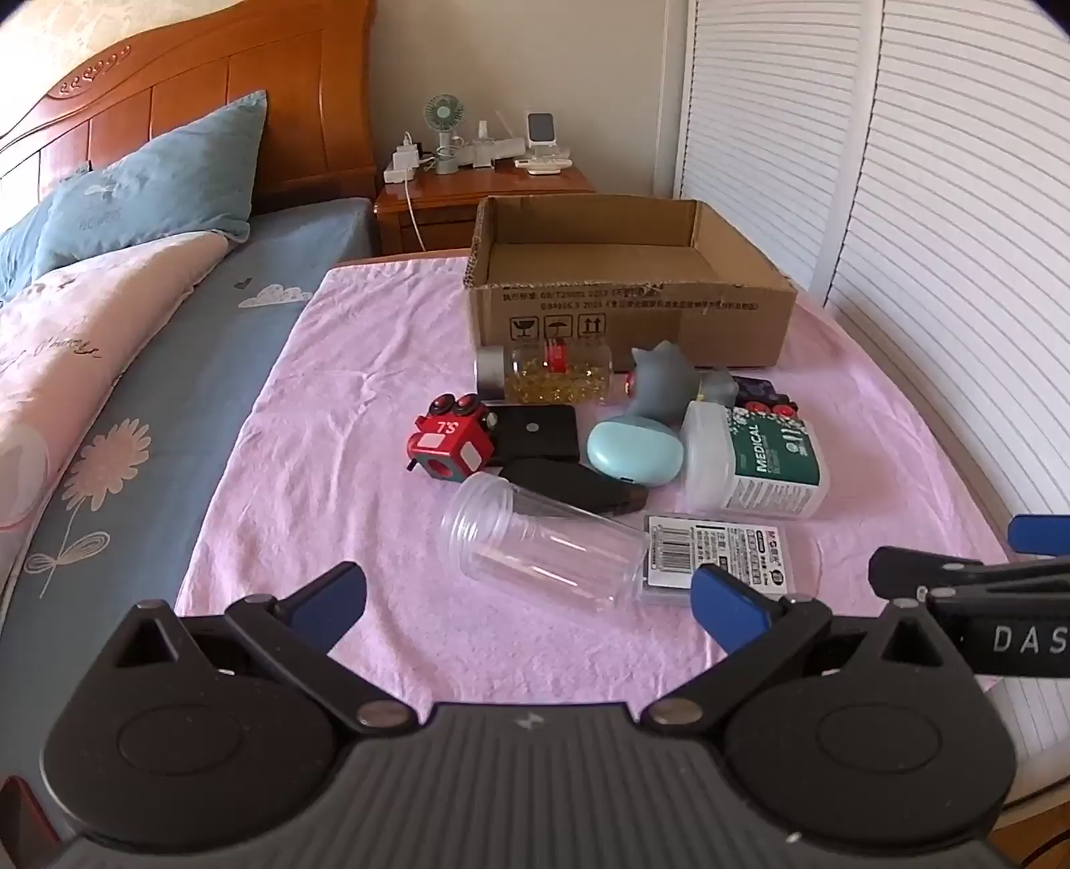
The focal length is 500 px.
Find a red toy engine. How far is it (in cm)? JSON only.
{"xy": [451, 444], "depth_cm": 27.7}
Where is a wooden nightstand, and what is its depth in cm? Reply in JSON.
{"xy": [443, 200], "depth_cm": 93.1}
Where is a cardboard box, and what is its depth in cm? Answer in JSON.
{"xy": [674, 291], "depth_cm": 32.9}
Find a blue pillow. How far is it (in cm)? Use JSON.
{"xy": [187, 179], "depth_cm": 75.2}
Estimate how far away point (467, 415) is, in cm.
29.4
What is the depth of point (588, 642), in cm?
22.8
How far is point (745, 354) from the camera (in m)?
0.37
